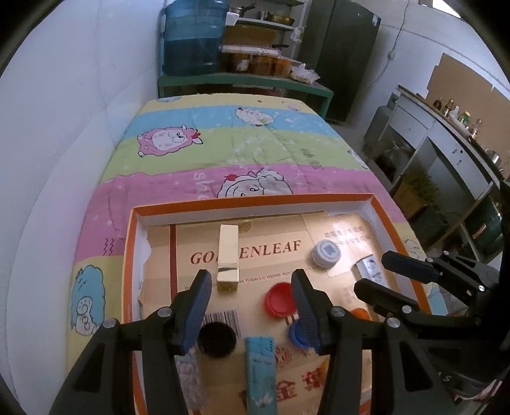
Q1. If the camera faces along -z, as in OpenGL, which would have the larger z coordinate, the black cap near <217, 339> or the white cap near <326, 252>?
[1] the white cap
[2] the black cap
A1. 2

Q2. If this photo were turned upside down, which would then appear higher in it: the white cap near <326, 252> or the black cap near <217, 339>?
[1] the black cap
[2] the white cap
A2. 1

